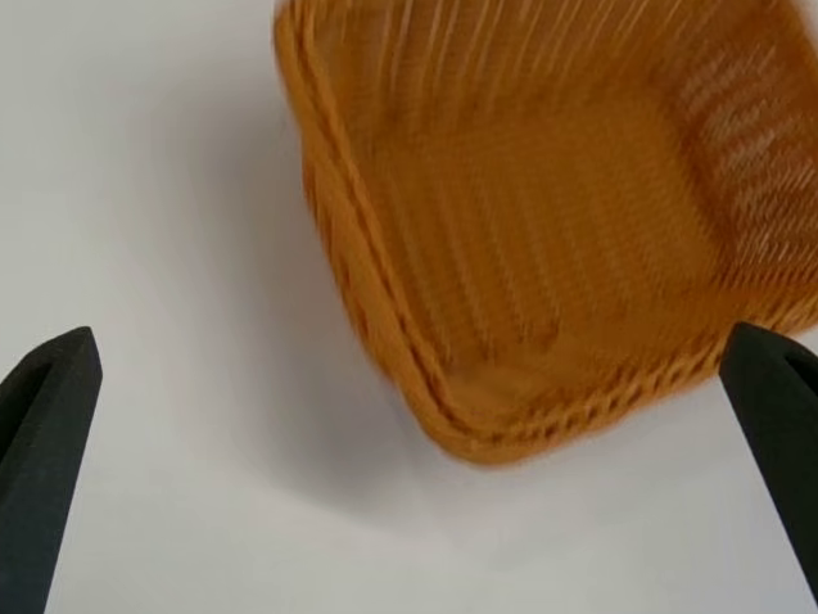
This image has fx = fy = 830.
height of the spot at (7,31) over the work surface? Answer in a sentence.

It's 0 centimeters up.

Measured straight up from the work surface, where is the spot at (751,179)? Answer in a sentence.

It's 3 centimeters up.

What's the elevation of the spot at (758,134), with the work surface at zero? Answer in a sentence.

Its height is 4 centimeters.

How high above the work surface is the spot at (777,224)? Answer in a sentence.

It's 4 centimeters up.

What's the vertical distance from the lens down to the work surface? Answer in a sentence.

It's 33 centimeters up.

